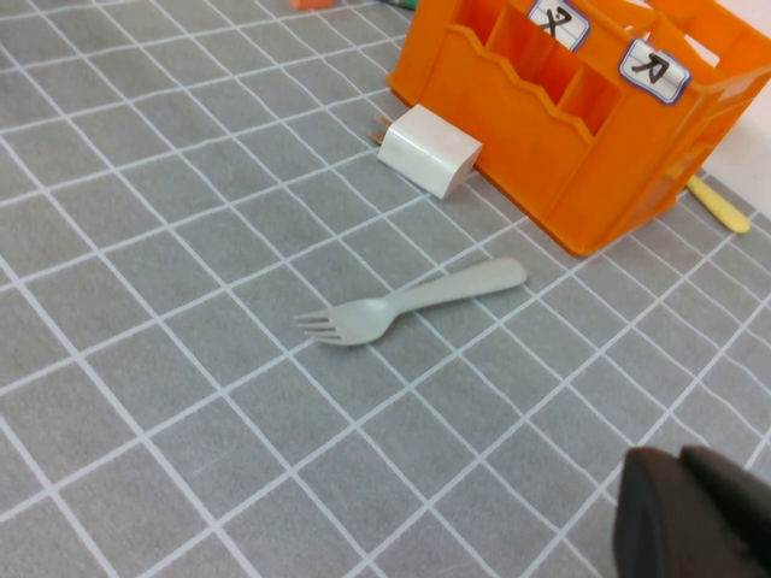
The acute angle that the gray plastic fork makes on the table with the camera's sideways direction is 32°.
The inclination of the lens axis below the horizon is 44°.
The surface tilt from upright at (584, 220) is 10°.
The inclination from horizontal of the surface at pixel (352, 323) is 9°.
